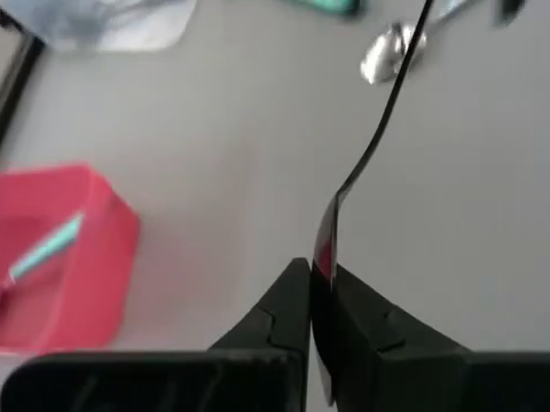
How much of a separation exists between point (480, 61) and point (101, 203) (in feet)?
0.981

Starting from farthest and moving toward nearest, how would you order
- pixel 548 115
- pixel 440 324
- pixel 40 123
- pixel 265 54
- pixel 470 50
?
pixel 40 123 > pixel 265 54 > pixel 470 50 > pixel 548 115 > pixel 440 324

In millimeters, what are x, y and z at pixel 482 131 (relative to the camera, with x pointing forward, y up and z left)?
(259, 53, -147)

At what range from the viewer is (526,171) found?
9.41 inches

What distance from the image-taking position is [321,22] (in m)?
0.344

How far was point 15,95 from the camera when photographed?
0.414 m

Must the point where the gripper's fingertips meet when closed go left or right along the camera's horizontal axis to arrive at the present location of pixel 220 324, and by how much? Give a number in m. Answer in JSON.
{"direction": "left", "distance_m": 0.049}

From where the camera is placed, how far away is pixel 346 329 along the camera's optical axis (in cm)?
7.3

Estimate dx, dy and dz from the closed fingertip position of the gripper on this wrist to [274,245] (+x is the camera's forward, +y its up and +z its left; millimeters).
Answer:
(157, -8, 12)

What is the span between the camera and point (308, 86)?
1.041ft

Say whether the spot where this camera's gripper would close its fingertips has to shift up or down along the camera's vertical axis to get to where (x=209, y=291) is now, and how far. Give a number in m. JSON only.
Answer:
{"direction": "down", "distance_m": 0.041}

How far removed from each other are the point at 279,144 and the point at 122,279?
0.523ft

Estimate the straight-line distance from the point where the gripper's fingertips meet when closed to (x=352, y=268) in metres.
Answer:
0.143

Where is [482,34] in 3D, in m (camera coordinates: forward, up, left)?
(0.290, 0.136, -0.165)

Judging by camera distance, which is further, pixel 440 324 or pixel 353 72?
pixel 353 72

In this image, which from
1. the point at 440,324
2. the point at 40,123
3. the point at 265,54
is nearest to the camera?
the point at 440,324

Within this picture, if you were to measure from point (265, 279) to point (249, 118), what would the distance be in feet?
0.466

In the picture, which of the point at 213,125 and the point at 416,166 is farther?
the point at 213,125

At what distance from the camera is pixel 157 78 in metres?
0.372

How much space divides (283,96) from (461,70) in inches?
5.57

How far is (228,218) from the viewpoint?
28.6 centimetres

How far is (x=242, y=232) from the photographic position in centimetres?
27.7

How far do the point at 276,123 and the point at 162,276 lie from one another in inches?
6.02

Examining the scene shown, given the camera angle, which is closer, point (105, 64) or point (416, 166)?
point (416, 166)

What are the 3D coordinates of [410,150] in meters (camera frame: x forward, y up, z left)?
(0.268, 0.040, -0.099)

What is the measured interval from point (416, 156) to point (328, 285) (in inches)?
8.11

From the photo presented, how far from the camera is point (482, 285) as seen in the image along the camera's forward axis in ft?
0.721
